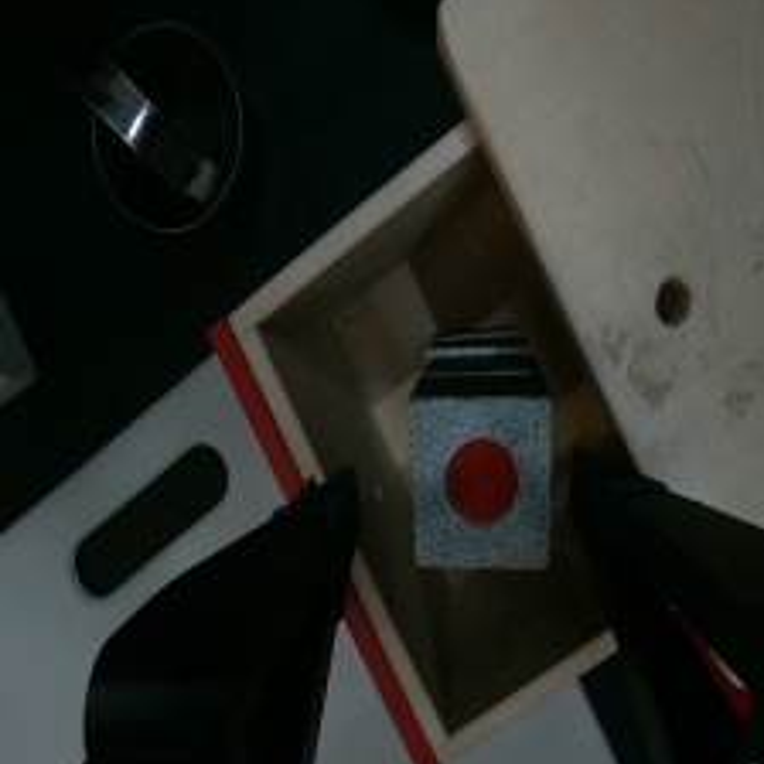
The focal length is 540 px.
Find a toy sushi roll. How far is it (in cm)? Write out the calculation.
Pixel: (482, 472)
Opposite edges: (414, 448), (550, 448)
Size in the image = 550 - 414 = 136 px
True size ~ 3.4 cm
Distance from the camera = focal length * true size / size in the image = 540 * 3.4 / 136 = 13.5 cm
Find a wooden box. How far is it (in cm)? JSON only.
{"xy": [479, 277], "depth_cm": 25.3}
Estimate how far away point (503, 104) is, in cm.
13.7
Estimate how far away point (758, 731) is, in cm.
7.4
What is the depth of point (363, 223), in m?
0.15
